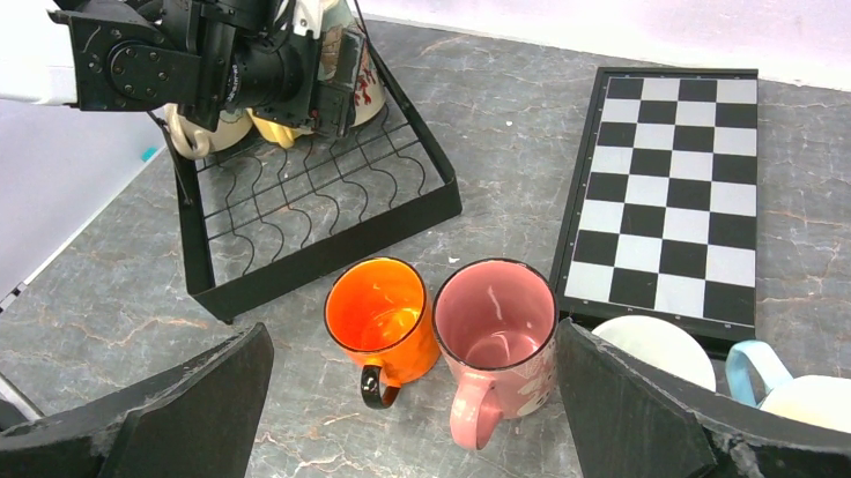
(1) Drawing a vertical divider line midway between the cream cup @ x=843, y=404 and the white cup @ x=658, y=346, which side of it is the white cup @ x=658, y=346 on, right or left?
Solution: Left.
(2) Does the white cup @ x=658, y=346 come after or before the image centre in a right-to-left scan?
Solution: Before.
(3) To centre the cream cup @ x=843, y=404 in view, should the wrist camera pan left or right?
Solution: Right.
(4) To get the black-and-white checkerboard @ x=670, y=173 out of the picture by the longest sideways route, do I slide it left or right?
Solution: Left.
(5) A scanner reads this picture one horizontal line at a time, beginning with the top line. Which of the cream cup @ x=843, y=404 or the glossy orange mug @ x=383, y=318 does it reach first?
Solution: The glossy orange mug.
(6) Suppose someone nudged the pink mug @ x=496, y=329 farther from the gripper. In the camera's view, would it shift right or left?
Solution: Right.
